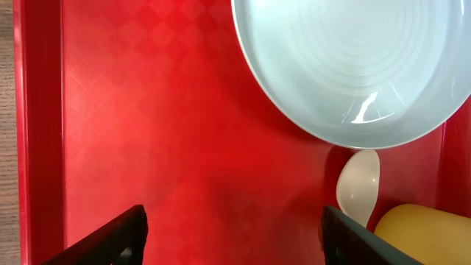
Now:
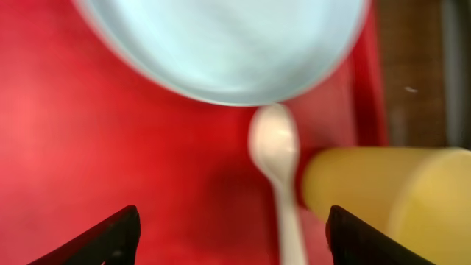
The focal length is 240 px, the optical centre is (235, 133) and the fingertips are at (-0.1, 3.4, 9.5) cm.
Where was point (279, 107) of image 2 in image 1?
[374, 153]
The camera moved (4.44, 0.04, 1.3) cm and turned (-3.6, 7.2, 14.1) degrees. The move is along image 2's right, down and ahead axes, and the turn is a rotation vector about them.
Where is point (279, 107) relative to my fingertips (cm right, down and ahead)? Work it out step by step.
In image 1: (374, 153)
Lens distortion: small
Corrected for the turn = (374, 153) rotated by (3.6, -7.2, -14.1) degrees = (335, 108)
Parallax in x = 335 - 279 = 56 px
Pixels from centre = 335 - 235 = 100 px
Depth = (focal length * move right - pixels from centre * move ahead) / parallax = (240 * 4.44 - 100 * 1.3) / 56 = (1065.6 - 130) / 56 = 935.6 / 56 = 16.7 cm
Right of the camera = (x - centre x) * depth / focal length = (279 - 235) * 16.7 / 240 = 3.1 cm
Down from the camera = (y - centre y) * depth / focal length = (107 - 133) * 16.7 / 240 = -1.8 cm
From the fingertips = (right, down, depth) - fingertips = (3.1, -1.8, 16.7) - (-0.1, 3.4, 9.5) = (3.2, -5.2, 7.2) cm
Is that point where the fingertips would close? no
